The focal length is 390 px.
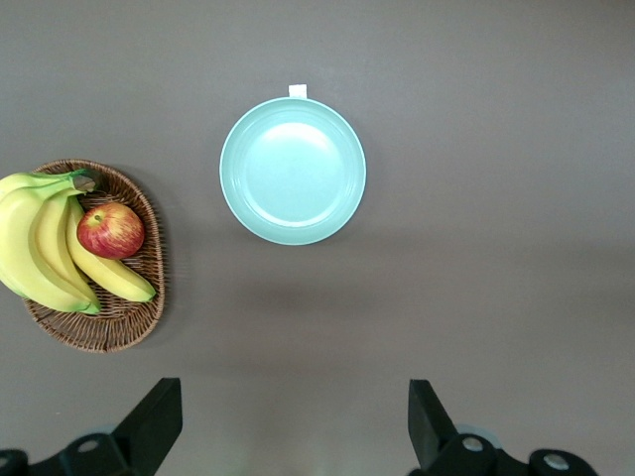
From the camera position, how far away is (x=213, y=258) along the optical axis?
56.9 cm

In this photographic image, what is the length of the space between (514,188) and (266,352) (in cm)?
44.6

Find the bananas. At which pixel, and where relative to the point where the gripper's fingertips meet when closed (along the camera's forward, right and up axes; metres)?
(30, 249), offset (0.286, -0.333, 0.054)

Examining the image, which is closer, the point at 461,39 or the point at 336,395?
the point at 461,39

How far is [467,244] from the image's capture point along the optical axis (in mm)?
570

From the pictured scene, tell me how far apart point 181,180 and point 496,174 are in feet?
1.477

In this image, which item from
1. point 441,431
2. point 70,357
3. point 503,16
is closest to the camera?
point 441,431

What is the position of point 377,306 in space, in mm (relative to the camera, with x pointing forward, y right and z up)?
(588, 87, -99)

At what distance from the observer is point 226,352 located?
0.602m

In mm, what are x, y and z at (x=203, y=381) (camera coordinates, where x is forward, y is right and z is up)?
(613, -187, -223)

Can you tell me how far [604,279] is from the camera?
0.584 metres

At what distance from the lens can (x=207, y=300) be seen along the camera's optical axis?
1.914 feet

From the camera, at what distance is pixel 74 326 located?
0.570m

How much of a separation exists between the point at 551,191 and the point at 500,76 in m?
0.180

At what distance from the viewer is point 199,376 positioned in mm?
611

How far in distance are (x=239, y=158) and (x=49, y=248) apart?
26.5 cm

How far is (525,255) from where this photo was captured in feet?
1.885

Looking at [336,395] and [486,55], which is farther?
[336,395]
